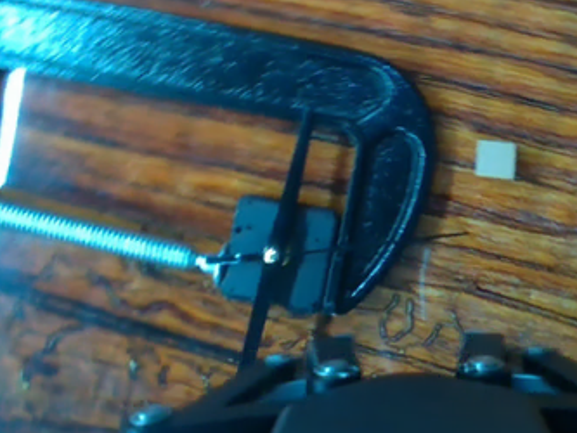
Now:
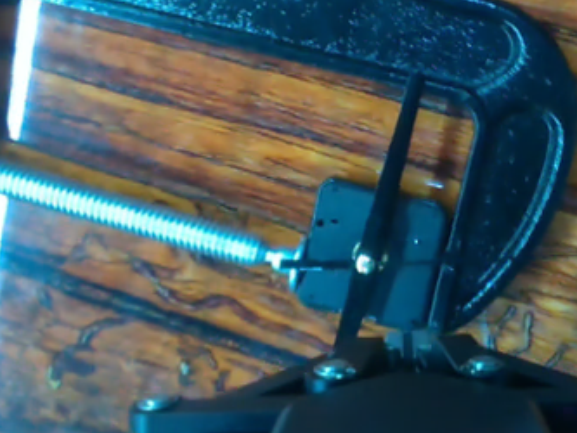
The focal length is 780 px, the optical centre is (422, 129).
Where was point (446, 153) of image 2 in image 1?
[339, 174]
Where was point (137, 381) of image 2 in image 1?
[94, 379]
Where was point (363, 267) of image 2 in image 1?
[270, 259]
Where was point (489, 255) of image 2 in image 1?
[372, 248]
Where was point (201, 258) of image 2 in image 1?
[146, 269]
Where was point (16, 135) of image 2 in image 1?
[1, 179]
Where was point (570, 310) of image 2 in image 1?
[443, 295]
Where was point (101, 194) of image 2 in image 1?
[66, 218]
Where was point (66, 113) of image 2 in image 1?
[41, 159]
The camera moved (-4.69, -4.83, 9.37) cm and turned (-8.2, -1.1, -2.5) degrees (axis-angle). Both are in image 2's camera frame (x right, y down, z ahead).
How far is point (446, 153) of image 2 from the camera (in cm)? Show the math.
Match in image 1: (339, 174)
Lens distortion: small
Without the rotation = (339, 174) rotated by (8.2, 1.1, 2.5) degrees = (355, 59)
Disparity in y = 59 - 153 = -94 px
Pixels from centre = 59 - 129 = -70 px
Depth = (focal length · move down - pixels from centre · move ahead) / disparity = (780 · (-4.83) - (-70) · 9.37) / (-94) = (-3767.4 - (-655.9)) / (-94) = -3111.5 / (-94) = 33.1 cm
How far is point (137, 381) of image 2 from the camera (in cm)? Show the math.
Match in image 1: (94, 379)
Lens distortion: small
Without the rotation = (94, 379) rotated by (8.2, 1.1, 2.5) degrees = (114, 246)
Disparity in y = 246 - 381 = -135 px
Pixels from centre = 246 - 129 = 117 px
Depth = (focal length · move down - pixels from centre · move ahead) / disparity = (780 · (-4.83) - 117 · 9.37) / (-135) = (-3767.4 - 1096.29) / (-135) = -4863.69 / (-135) = 36.0 cm
